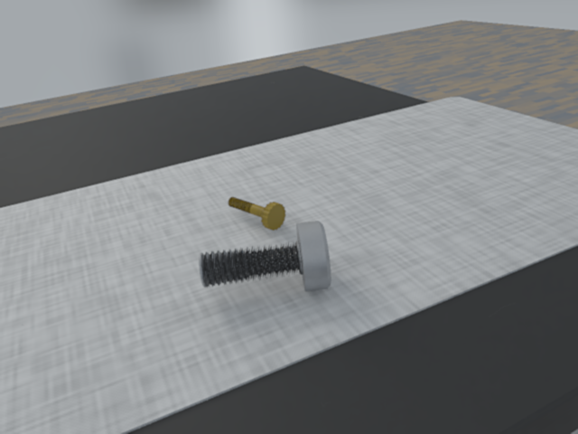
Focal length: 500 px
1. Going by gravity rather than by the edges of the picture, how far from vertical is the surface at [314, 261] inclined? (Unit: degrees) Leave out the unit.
23
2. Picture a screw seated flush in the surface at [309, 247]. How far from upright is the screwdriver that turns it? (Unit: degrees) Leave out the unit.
43
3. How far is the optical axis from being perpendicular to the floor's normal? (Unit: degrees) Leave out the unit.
28
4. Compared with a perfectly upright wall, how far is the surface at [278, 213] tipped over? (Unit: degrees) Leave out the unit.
0
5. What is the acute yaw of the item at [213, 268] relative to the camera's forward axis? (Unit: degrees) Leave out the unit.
88
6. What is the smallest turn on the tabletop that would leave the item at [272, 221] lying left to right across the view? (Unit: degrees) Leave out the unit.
42
